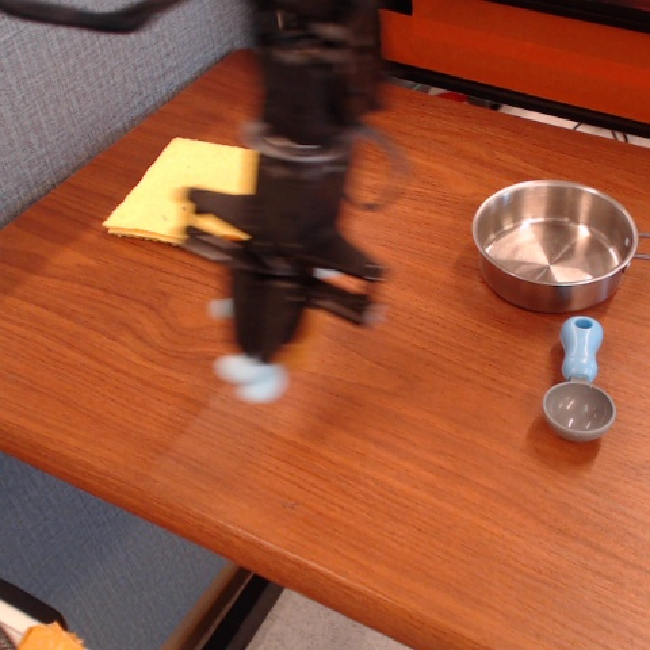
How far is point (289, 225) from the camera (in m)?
0.336
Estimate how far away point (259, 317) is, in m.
0.390
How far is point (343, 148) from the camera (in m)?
0.346
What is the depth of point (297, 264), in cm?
35.4
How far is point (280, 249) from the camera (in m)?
0.343
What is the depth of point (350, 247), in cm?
35.4
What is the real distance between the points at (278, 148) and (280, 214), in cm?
3.1
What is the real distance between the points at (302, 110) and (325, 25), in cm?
5.0
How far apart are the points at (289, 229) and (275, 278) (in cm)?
2.7
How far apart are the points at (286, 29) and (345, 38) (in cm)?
5.3
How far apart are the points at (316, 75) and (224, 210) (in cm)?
8.4
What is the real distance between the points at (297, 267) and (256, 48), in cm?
9.1
